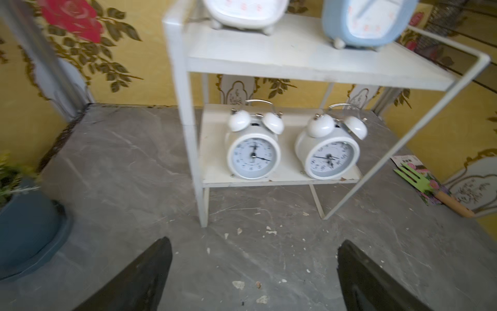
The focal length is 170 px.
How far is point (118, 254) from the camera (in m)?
0.326
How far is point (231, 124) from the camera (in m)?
0.219
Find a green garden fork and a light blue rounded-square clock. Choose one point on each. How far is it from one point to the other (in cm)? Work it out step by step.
Green garden fork: at (415, 178), depth ~ 54.1 cm
Light blue rounded-square clock: at (359, 23), depth ~ 18.1 cm
Gap in the image plane ~ 45.1 cm
Depth gap = 54.1 - 18.1 = 36.0 cm
Total distance = sqrt(gap in the image plane**2 + depth gap**2) = sqrt(45.1**2 + 36.0**2) = 57.7 cm
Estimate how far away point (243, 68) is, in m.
0.146
